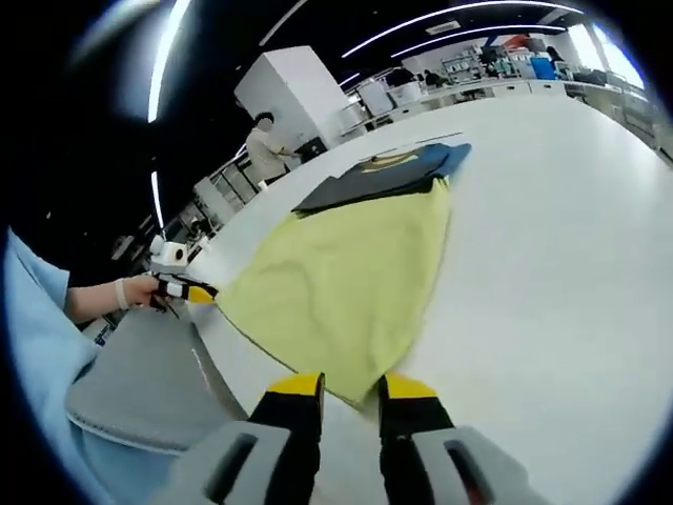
- Distance of point <380, 317> relative to the standing person near <263, 147>?
- About 257.5 cm.
- Taking 88 cm as the threshold, is the standing person near <263, 147> beyond it from the camera?
- Yes.
- From where the camera sits, does point <380, 317> lie nearer than point <327, 98>?
- Yes.
- More than 10 cm between the camera and point <304, 348>?
- Yes.
- How big is the depth gap between point <252, 91> and point <266, 357>?
- About 199.6 cm.
- What is the Euclidean distance between point <419, 401> and point <327, 98>?
- About 337.7 cm.
- Depth reading at point <419, 401>?
- About 7.8 cm.
- Please give distance of point <304, 348> from point <476, 251>.
- About 15.1 cm.
